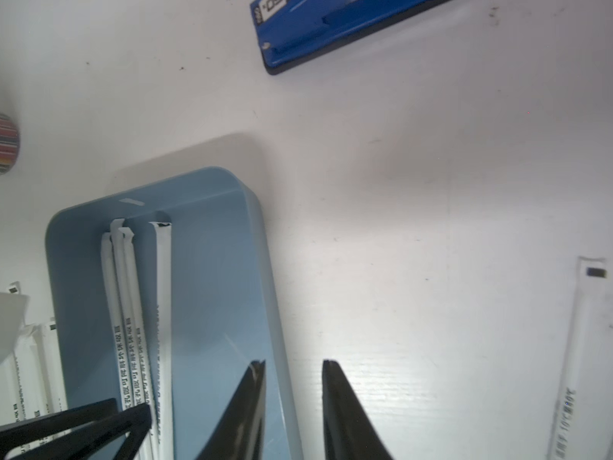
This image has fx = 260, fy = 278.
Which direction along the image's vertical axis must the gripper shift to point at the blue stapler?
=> up
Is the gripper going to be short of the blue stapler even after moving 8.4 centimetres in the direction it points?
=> yes
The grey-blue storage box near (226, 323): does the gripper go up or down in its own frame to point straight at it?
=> down
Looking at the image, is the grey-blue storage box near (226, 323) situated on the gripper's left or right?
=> left
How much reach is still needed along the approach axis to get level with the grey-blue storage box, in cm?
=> 9.3
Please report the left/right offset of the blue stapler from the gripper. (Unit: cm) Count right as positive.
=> +1.0
